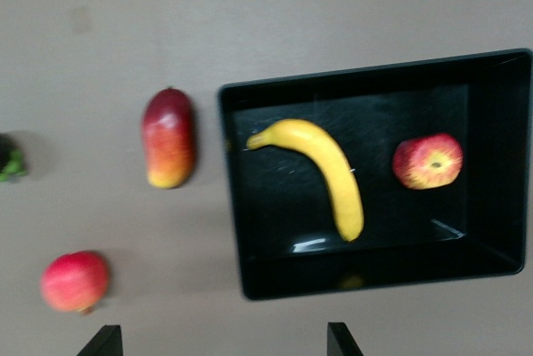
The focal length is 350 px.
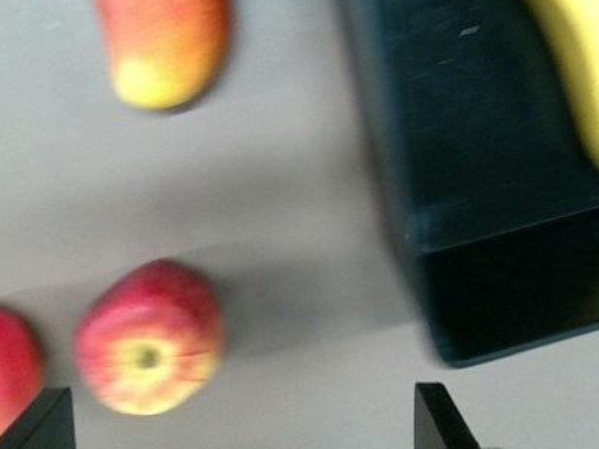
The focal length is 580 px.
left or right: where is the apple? left
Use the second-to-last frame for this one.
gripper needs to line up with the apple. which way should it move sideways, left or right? right
